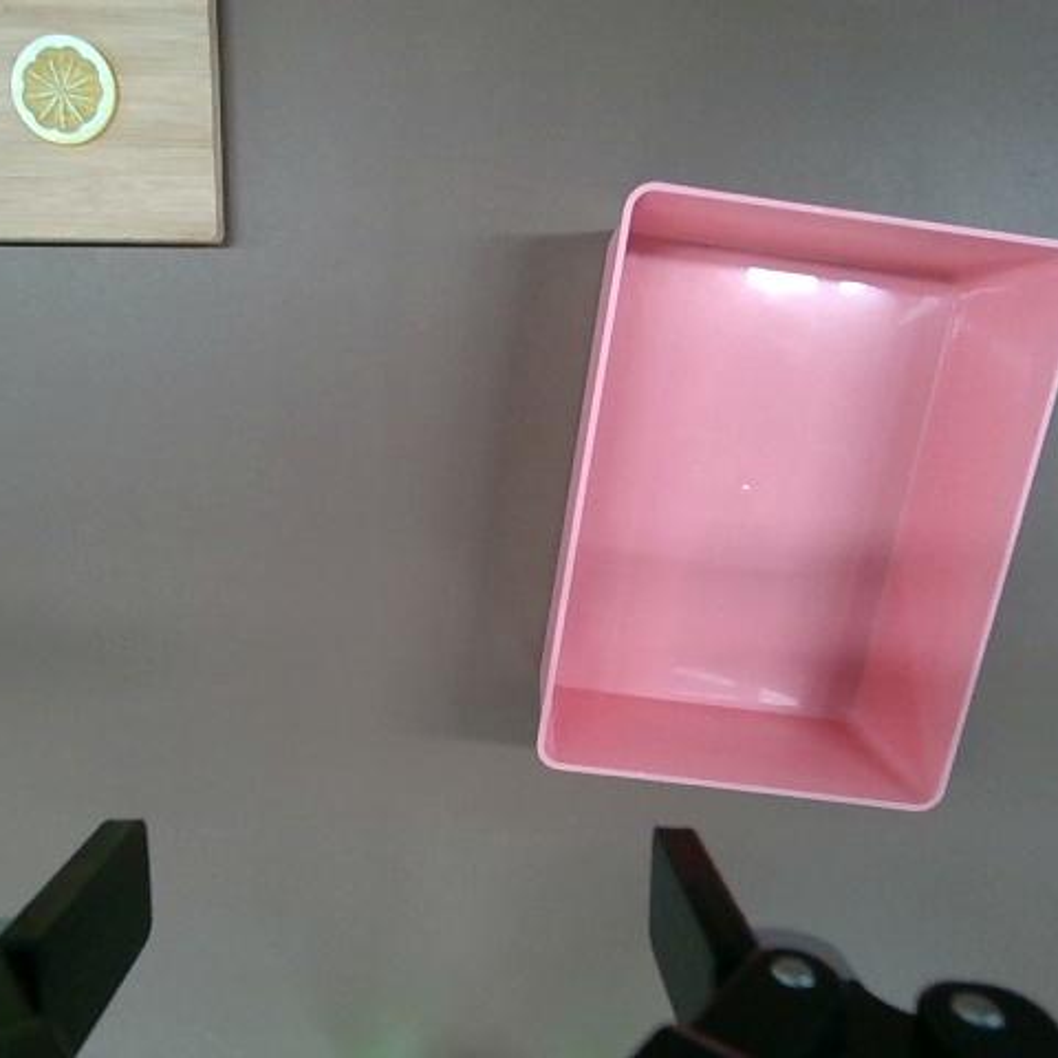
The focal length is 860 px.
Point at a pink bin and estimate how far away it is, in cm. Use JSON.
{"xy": [823, 384], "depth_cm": 54.0}
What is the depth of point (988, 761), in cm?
60.1
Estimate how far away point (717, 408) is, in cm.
54.4
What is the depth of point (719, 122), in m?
0.507
